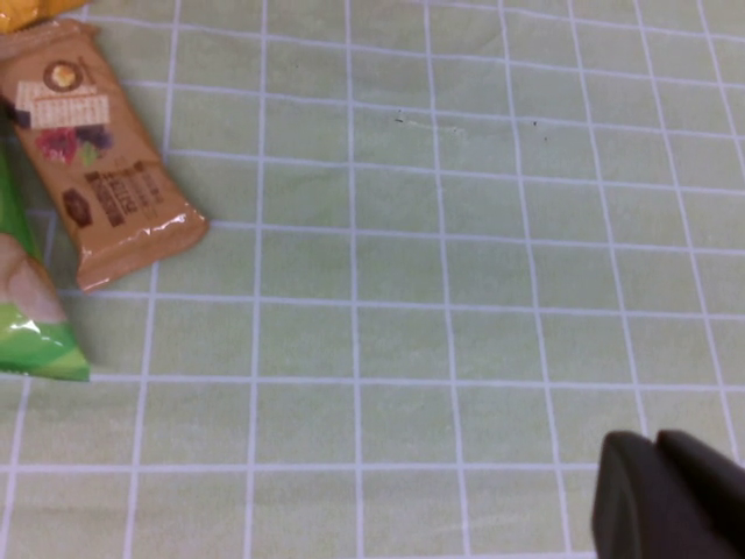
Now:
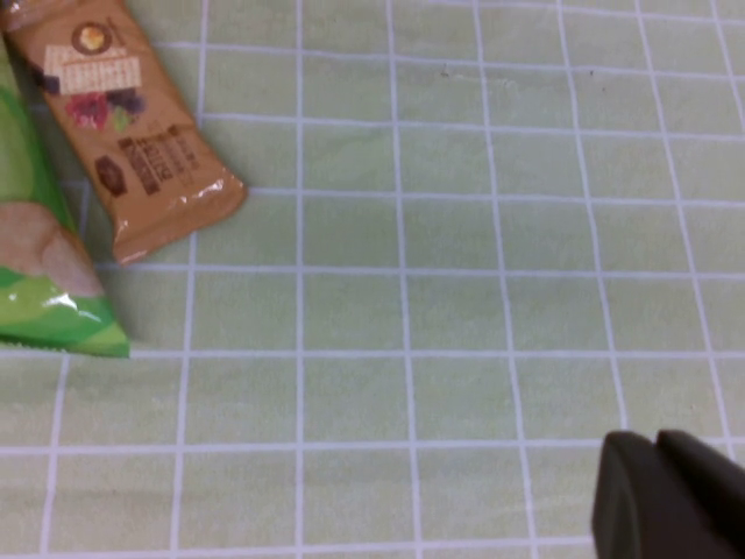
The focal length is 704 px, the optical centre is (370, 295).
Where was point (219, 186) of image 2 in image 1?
[181, 220]
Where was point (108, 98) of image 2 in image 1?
[77, 133]
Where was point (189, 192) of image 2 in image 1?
[152, 225]
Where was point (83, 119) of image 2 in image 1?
[52, 153]
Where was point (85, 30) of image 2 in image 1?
[57, 68]
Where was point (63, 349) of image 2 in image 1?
[25, 373]
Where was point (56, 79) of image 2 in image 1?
[27, 114]
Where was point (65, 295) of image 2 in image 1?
[30, 321]
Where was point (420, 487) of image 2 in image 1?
[364, 507]
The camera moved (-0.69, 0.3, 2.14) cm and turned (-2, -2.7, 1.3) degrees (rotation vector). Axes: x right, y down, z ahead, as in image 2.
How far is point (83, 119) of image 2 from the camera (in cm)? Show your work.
In image 1: (52, 153)
Lens distortion: small
With the camera's turn undone = (52, 153) rotated by (2, 2.7, -1.3) degrees = (86, 137)
Parallax in y = 137 - 119 = 18 px
Pixels from centre = 137 - 295 = -158 px
Depth = (focal length × move down - pixels from centre × move ahead) / parallax = (704 × 0.3 - (-158) × 2.14) / 18 = (211.2 - (-338.12)) / 18 = 549.32 / 18 = 30.5 cm
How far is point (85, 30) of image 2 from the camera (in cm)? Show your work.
In image 1: (57, 68)
Lens distortion: small
With the camera's turn undone = (57, 68) rotated by (2, 2.7, -1.3) degrees = (87, 52)
Parallax in y = 52 - 30 = 22 px
Pixels from centre = 52 - 295 = -243 px
Depth = (focal length × move down - pixels from centre × move ahead) / parallax = (704 × 0.3 - (-243) × 2.14) / 22 = (211.2 - (-520.02)) / 22 = 731.22 / 22 = 33.2 cm
